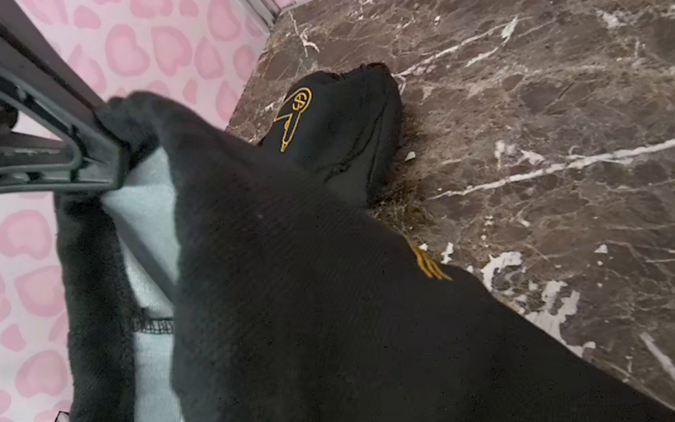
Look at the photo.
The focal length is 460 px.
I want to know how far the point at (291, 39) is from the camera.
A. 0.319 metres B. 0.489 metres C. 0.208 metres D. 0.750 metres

D.

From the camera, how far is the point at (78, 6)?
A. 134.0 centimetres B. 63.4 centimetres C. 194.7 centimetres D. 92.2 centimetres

B.

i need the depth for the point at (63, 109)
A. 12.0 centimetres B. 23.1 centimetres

A.

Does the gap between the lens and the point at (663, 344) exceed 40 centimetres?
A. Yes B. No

B.

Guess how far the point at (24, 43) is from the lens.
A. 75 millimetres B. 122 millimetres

B.

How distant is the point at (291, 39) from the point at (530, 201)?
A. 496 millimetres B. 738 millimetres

A.

